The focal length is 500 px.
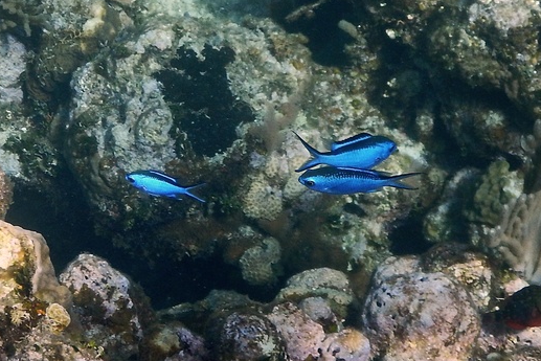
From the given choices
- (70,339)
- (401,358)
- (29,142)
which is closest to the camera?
(70,339)

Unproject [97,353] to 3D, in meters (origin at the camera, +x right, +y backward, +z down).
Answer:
(-0.99, -2.92, 0.99)

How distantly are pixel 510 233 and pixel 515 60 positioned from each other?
1.74 metres

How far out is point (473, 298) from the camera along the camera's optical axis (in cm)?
436

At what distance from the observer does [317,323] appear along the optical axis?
13.1 ft

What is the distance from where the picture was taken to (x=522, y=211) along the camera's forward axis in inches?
192

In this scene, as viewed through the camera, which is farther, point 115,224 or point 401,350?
point 115,224

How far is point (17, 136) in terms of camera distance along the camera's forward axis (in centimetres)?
725

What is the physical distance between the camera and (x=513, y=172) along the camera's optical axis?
5.10 m

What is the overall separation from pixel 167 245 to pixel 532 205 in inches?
156

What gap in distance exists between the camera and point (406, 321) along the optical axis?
12.5 feet

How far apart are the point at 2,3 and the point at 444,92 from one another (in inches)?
227

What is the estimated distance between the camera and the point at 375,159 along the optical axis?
12.3 feet

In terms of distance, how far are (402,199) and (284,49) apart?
236cm

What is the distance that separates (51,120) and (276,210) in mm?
3800

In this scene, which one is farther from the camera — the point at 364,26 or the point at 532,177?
the point at 364,26

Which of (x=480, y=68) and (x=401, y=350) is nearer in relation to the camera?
(x=401, y=350)

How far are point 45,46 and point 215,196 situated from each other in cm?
348

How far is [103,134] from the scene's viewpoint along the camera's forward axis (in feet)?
19.3

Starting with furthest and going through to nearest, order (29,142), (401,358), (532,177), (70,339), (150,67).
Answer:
(29,142) > (150,67) > (532,177) > (401,358) > (70,339)

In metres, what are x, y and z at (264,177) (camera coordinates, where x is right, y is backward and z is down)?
(-0.07, -5.76, -0.04)

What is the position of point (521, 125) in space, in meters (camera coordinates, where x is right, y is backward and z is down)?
(2.64, -5.25, -0.58)

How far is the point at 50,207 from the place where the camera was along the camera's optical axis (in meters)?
7.23
